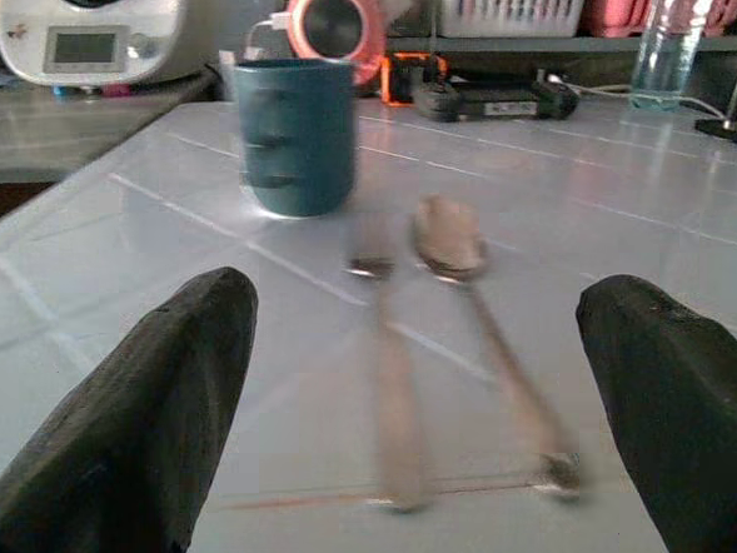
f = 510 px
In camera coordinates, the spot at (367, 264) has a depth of 277 mm.
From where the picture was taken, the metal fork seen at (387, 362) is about 205 mm away.
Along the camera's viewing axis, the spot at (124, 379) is 64 mm out.
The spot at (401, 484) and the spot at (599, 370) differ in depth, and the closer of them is the spot at (599, 370).
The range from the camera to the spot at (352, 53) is 734 mm.
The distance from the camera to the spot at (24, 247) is 300 mm.
